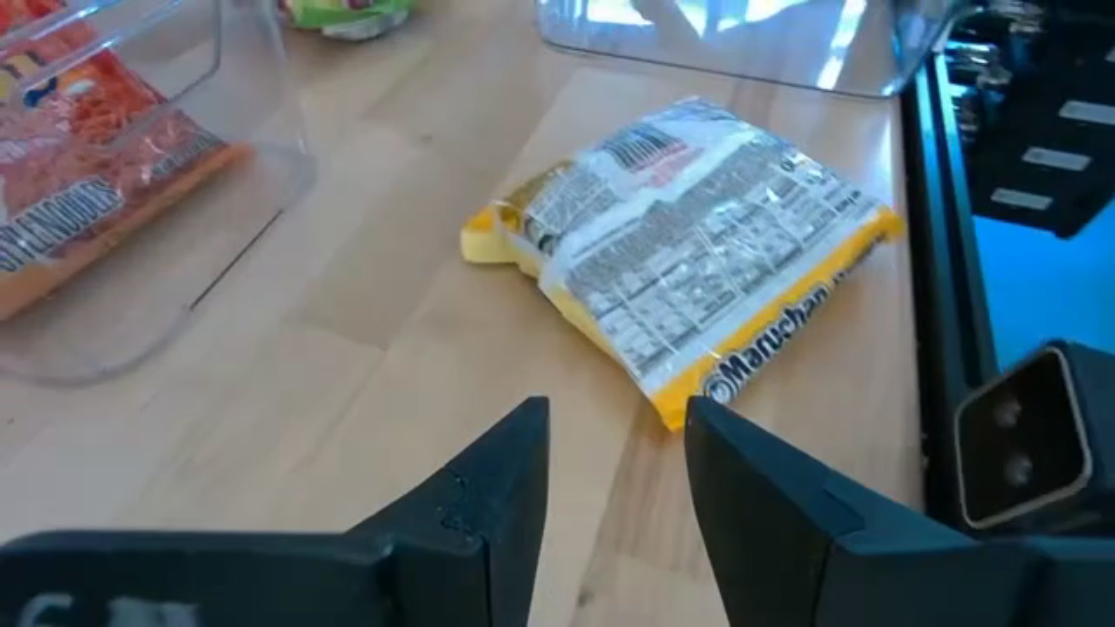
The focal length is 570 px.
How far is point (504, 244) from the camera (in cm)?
23.6
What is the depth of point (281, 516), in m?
0.181
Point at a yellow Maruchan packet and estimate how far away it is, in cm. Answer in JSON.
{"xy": [687, 234], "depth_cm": 21.2}
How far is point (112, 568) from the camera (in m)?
0.035
